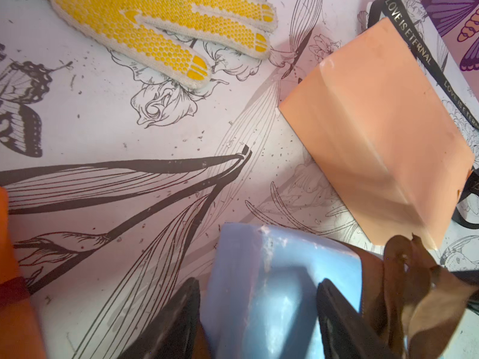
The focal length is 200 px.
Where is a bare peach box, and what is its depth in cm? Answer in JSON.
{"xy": [365, 114], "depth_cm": 15.7}
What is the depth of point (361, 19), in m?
0.291
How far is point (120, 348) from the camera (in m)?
0.125
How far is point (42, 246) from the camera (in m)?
0.120
